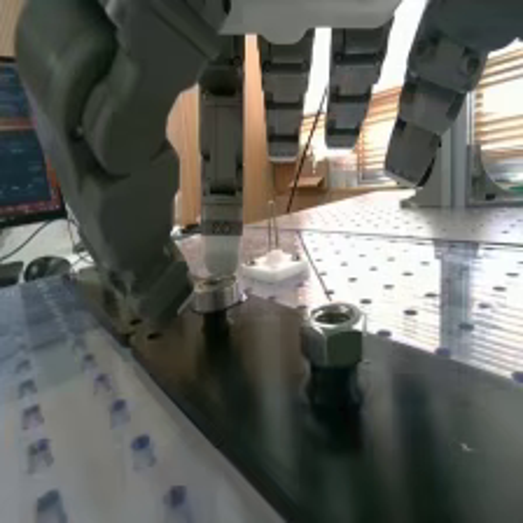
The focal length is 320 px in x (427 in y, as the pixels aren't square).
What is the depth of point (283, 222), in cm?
48.3
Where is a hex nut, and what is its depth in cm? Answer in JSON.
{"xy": [330, 332], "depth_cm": 8.9}
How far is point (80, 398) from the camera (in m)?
0.127
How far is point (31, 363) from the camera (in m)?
0.161
